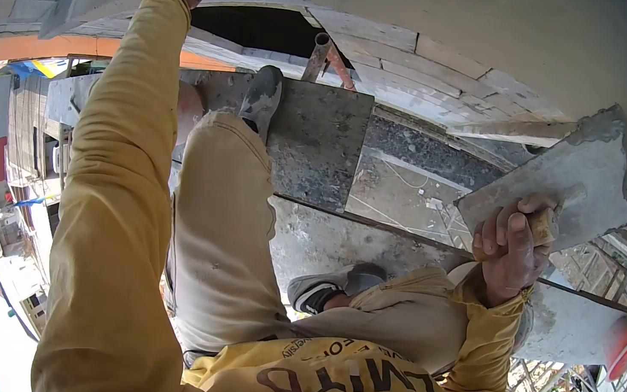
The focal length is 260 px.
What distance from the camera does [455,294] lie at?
0.278 m

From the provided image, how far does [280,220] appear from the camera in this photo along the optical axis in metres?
0.717

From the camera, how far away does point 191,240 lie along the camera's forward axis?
235 mm

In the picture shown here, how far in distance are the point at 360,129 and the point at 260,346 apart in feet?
1.672

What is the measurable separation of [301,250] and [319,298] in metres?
0.186

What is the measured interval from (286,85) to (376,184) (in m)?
4.943

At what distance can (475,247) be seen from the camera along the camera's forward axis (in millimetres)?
246

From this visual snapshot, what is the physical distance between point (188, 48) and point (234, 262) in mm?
2196

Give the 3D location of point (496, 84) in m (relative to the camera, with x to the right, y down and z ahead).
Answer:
(0.531, -0.331, 0.578)

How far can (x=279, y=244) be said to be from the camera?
0.735m

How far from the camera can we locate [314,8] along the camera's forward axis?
1.840ft

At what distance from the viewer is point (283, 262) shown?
2.442 ft

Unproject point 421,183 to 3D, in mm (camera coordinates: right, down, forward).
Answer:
(2185, -264, 4995)

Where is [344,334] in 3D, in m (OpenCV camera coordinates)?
(0.049, 0.219, 0.375)

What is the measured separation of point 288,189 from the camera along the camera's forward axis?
69.3cm

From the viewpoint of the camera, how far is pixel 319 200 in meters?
0.679

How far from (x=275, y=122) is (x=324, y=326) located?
0.503m

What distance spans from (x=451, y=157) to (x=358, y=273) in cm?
189.1
